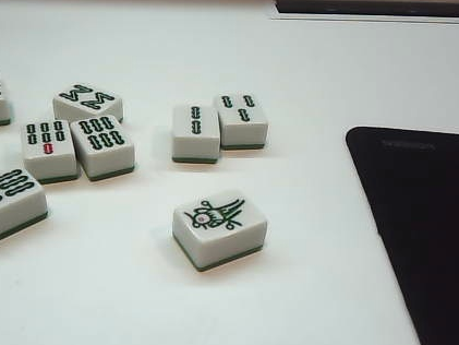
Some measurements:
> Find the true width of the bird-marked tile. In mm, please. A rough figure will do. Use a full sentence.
For the bird-marked tile, the width is 49 millimeters.
